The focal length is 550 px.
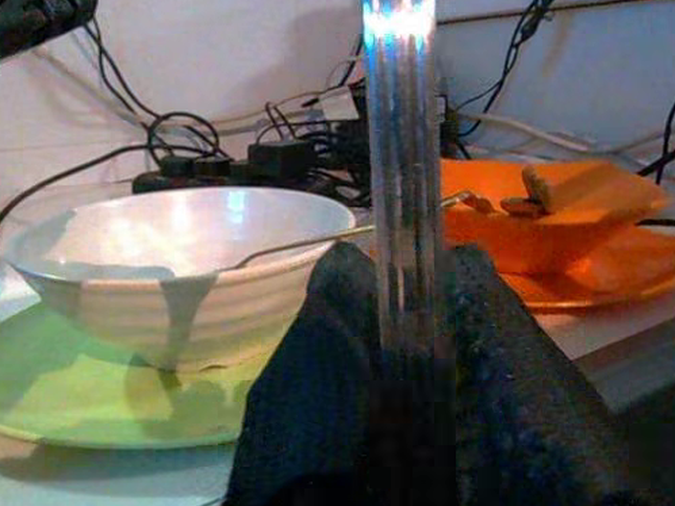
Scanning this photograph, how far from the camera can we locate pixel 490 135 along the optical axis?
647 mm

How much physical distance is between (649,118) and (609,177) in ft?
0.344

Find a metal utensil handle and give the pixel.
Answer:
(397, 92)

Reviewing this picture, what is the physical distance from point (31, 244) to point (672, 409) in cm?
32.1

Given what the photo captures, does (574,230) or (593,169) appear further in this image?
(593,169)

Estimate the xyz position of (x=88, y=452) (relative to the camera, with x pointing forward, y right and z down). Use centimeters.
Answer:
(21.1, -9.2, 7.4)

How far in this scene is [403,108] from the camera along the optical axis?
7.3 centimetres

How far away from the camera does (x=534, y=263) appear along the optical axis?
1.142 feet

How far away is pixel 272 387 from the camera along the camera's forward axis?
2.59 inches

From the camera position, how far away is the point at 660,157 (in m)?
0.415

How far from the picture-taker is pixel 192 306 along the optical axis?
219mm

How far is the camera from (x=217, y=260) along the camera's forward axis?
1.037 ft

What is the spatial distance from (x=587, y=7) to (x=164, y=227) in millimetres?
445

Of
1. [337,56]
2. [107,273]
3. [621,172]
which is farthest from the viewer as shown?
[337,56]

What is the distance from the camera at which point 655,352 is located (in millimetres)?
275

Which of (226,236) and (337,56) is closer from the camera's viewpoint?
(226,236)

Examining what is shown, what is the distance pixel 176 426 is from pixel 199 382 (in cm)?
3.2

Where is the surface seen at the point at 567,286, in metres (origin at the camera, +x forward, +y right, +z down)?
(0.340, 0.147, 0.021)
